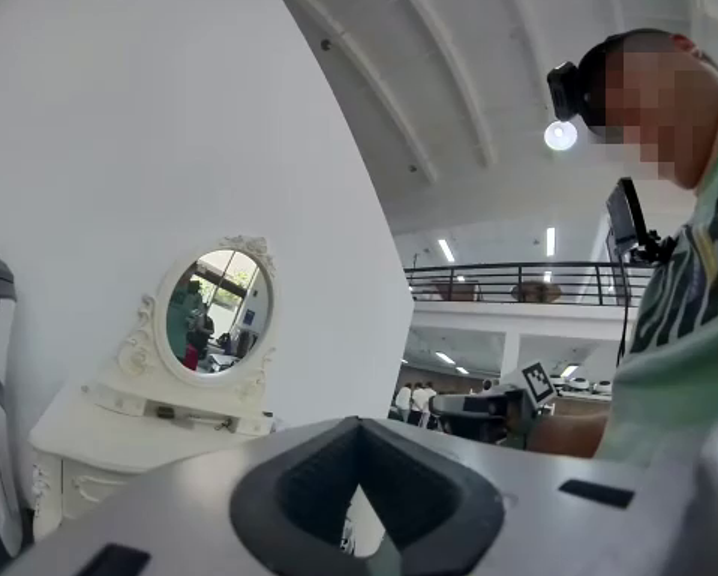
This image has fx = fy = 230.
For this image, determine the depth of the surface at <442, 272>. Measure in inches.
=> Its depth is about 181.3 in.
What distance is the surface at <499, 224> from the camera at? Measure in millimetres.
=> Roughly 4873 mm.
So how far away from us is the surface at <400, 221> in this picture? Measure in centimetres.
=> Roughly 579.9 cm from the viewpoint.
